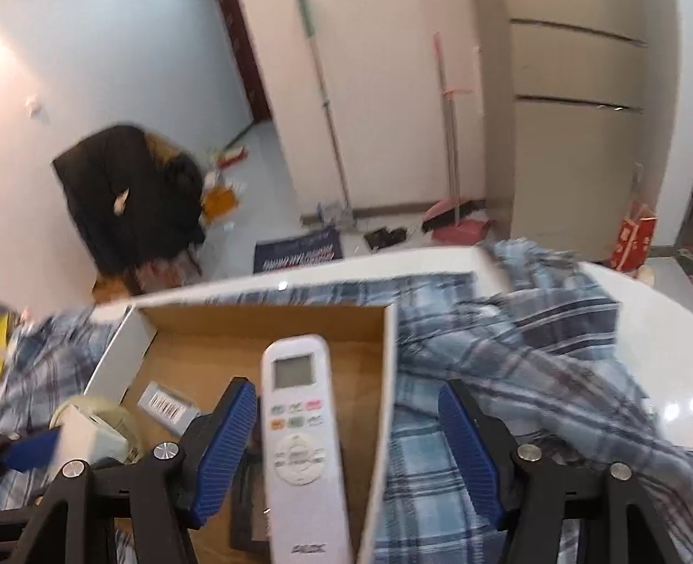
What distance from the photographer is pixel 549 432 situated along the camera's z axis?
0.157m

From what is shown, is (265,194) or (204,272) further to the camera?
(265,194)

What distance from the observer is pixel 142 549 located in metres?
0.041

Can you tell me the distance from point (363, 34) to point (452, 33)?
0.365 meters

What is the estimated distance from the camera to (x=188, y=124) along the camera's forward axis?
265.8 centimetres

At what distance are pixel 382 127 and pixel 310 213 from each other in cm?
60.4

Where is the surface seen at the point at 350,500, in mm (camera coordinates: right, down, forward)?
(3, 128, 172)

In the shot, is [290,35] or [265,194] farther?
[265,194]

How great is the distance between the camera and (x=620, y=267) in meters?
1.126

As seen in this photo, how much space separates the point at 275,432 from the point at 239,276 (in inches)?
59.31

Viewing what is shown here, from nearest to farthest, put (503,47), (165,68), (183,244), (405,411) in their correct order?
(405,411) → (503,47) → (183,244) → (165,68)

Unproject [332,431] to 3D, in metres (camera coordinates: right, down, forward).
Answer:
(-0.008, 0.078, 0.167)

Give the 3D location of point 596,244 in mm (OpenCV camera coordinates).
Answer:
(1027, -164, 1125)

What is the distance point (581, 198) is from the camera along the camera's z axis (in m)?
1.007

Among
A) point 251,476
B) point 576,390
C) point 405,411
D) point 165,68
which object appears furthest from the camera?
point 165,68

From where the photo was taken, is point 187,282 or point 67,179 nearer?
point 67,179

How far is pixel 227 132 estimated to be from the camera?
3.351 metres

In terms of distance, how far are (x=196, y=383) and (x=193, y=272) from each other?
1612 mm

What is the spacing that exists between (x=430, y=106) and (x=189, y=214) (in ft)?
3.749

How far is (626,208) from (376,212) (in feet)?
3.894

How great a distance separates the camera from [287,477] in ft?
0.503

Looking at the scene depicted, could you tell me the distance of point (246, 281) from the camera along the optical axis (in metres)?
0.354

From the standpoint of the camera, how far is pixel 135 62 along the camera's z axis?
186.0cm
